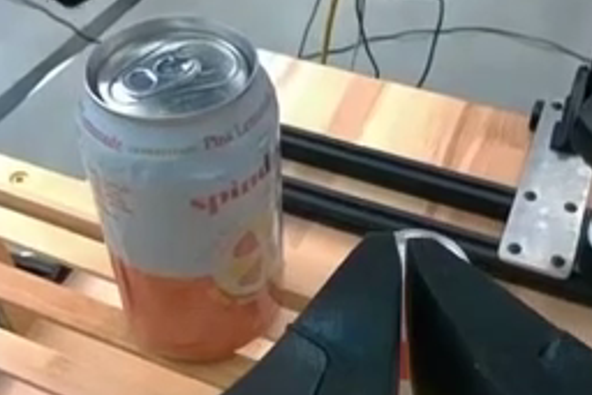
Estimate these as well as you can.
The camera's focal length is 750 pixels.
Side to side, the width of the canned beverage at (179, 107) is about 62 mm.
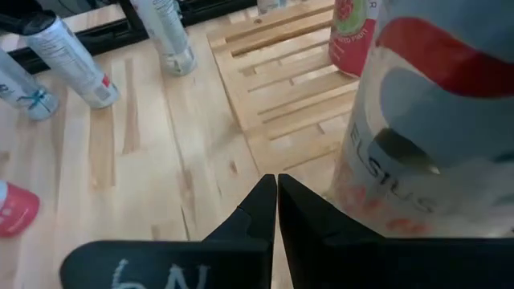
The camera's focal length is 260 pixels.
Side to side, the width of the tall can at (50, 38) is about 59 mm.
